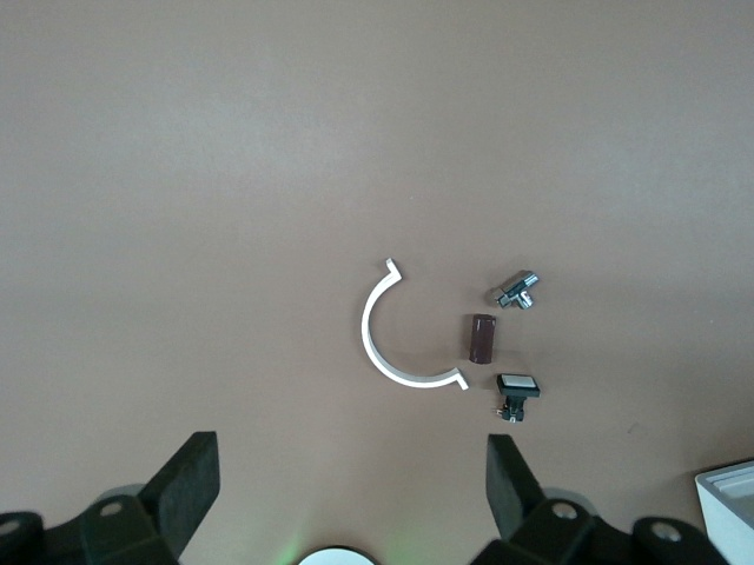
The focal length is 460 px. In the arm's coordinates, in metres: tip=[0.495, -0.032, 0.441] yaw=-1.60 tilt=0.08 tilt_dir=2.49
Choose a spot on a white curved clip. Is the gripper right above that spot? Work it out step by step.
White curved clip: pixel (394, 277)
Where the gripper would land: (387, 286)
Error right in the image ≈ 0.009 m
Error up in the image ≈ 0.012 m
Image right, in the arm's axes = (cos(yaw), sin(yaw)) = (cos(-1.60), sin(-1.60)) = (-0.029, -1.000)
Image up, in the arm's axes = (-sin(yaw), cos(yaw)) = (1.000, -0.029)
Move = error right × image right + error up × image up = 0.009 × (-0.029, -1.000) + 0.012 × (1.000, -0.029) = (0.012, -0.009) m
Goal = tip + move = (0.495, -0.032) + (0.012, -0.009) = (0.507, -0.041) m
Length of the move = √(0.012² + (-0.009)²) = 0.015 m
Lined up (within 0.02 m)? 0.015 < 0.02, so yes
